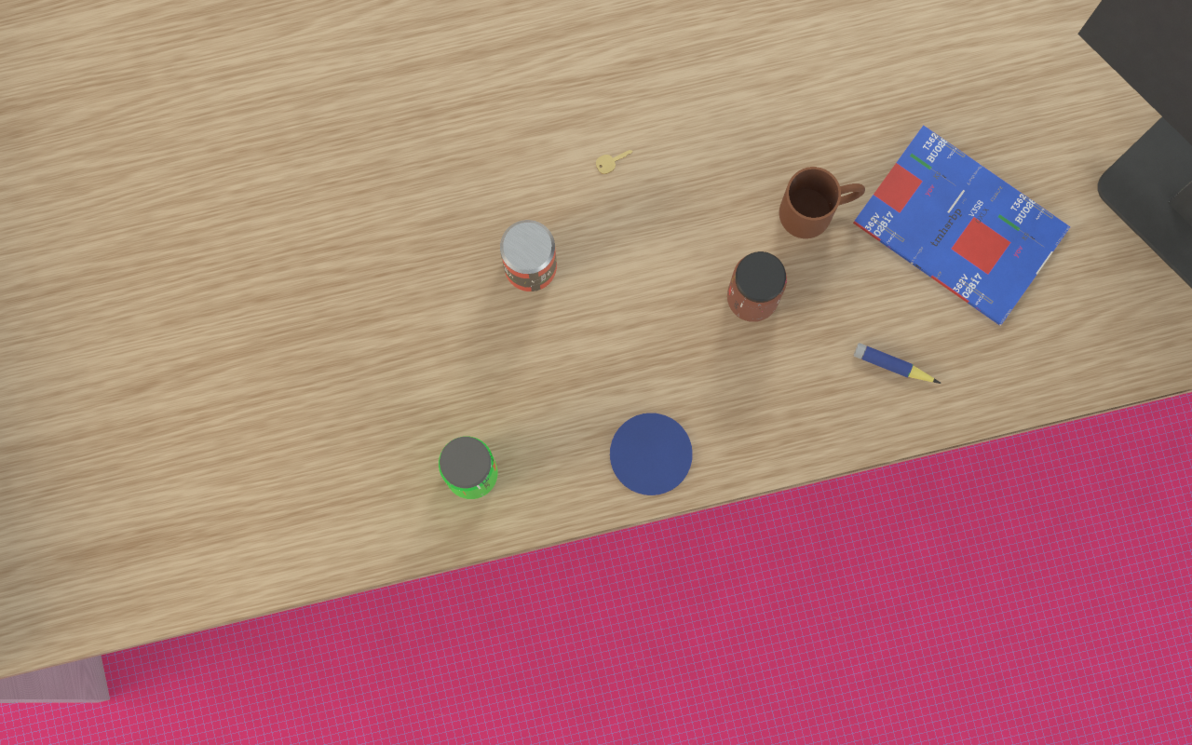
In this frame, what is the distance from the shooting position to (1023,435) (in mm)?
3574

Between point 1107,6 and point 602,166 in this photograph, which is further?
point 602,166

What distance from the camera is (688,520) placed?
3.554 metres

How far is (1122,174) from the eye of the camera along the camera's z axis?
2.715m

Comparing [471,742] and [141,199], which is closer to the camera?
[141,199]

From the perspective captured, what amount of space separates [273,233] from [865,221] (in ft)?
2.435

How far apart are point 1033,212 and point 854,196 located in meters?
0.230

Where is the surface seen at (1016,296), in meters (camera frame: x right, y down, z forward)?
(0.523, -0.094, 2.692)

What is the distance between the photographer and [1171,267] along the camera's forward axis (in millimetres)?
2701

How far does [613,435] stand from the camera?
2.676 meters

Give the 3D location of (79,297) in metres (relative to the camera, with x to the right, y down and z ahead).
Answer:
(-0.645, -0.094, 2.703)

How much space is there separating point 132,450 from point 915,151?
1.045 meters

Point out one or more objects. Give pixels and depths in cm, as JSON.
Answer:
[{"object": "book", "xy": [961, 225], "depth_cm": 270.5}, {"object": "jar", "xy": [756, 286], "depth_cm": 256.6}]

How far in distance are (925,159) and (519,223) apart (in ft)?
1.734

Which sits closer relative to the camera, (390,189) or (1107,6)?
(1107,6)

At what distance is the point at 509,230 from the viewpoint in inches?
101.99

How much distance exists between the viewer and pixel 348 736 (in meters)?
3.502

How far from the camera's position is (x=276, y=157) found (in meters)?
2.730
